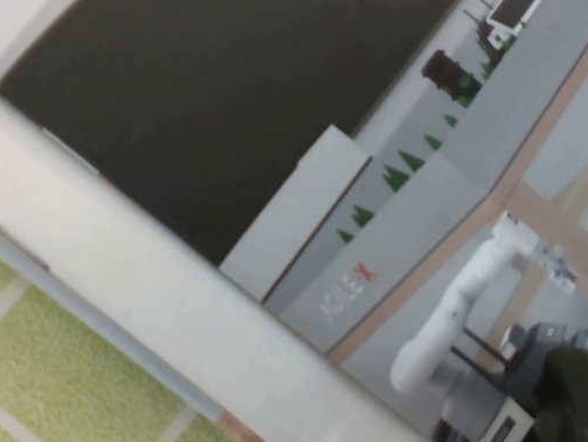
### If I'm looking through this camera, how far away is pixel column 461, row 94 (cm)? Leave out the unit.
14.8

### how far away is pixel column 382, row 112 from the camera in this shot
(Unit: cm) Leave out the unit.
14.7

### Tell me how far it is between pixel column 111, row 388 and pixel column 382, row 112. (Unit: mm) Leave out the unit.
81

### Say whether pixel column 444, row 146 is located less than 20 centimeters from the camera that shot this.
Yes

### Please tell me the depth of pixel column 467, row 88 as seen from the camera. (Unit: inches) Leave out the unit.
5.9

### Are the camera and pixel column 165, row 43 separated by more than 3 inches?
Yes

